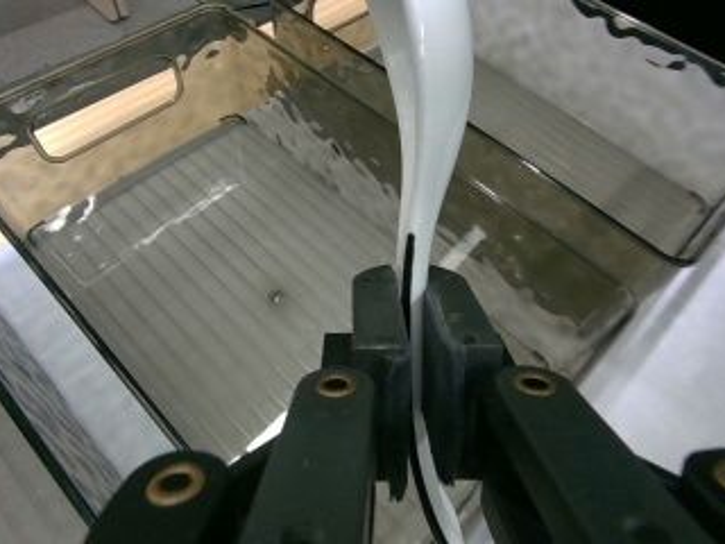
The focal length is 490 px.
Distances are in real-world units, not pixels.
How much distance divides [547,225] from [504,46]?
20.5 centimetres

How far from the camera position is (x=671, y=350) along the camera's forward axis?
26.0cm

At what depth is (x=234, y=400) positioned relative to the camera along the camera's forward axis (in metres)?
0.229

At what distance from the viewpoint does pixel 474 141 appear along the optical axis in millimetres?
226

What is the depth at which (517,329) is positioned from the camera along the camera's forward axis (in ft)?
0.844

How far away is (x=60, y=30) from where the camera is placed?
1443 millimetres

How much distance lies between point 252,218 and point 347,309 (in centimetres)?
8.0

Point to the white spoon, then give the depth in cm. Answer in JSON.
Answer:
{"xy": [433, 159], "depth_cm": 8.8}

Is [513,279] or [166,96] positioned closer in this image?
[513,279]

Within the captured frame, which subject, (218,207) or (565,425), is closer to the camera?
(565,425)

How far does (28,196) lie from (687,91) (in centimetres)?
37.6

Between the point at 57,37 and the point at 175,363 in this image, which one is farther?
the point at 57,37

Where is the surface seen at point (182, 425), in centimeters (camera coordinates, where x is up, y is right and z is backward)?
(-6.9, -8.2, -22.2)

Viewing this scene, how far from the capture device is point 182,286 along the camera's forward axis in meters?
0.259

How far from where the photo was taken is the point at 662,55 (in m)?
0.287

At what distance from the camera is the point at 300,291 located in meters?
0.262

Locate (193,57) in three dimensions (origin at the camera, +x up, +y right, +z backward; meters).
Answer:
(0.123, -0.097, -0.282)

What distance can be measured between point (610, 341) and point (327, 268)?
14.7 centimetres
